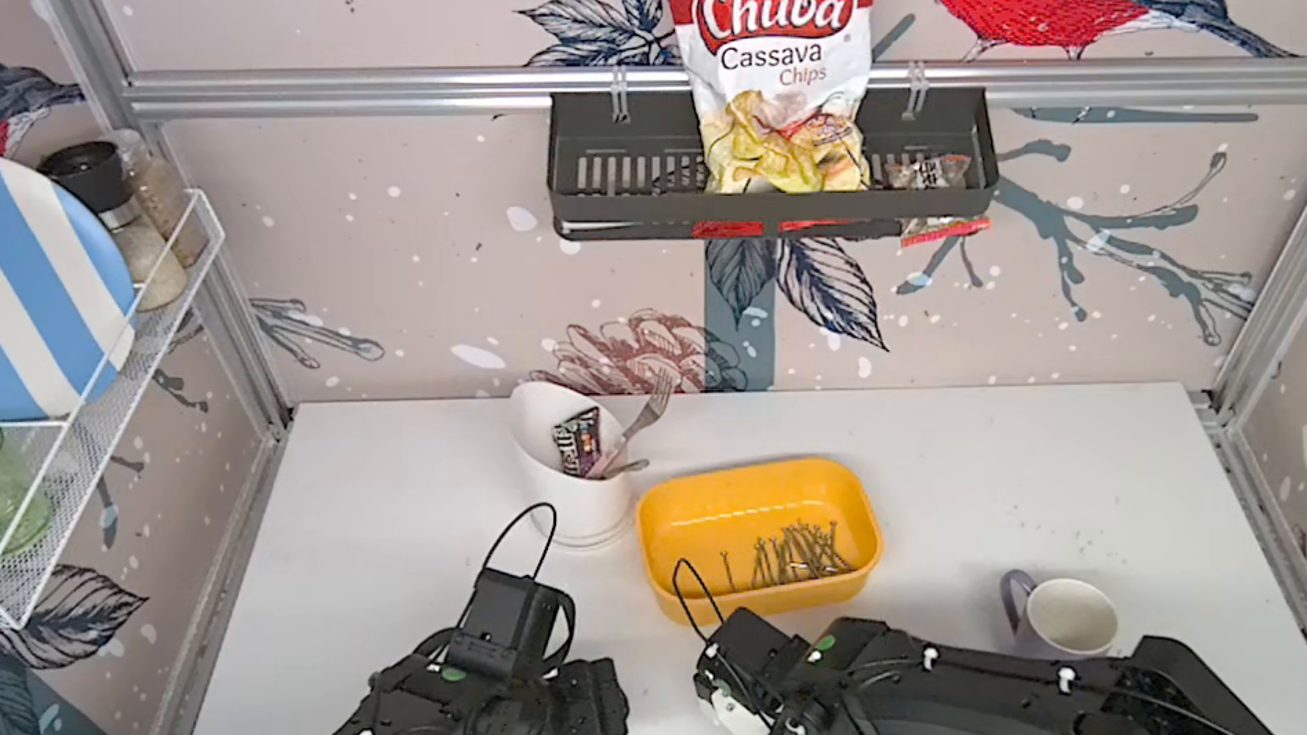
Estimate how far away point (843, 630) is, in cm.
70.6
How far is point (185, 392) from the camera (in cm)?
110.4
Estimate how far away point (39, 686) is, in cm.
86.7
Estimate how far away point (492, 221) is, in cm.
110.5
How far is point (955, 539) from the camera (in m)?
1.100
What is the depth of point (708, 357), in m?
1.242
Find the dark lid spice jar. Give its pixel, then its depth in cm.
(100, 173), 80.4 cm
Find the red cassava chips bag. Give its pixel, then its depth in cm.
(773, 13), 81.3 cm
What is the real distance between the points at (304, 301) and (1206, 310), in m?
1.077
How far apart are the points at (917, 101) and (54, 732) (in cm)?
96.0
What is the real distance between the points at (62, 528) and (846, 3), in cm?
72.5
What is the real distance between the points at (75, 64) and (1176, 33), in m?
1.014
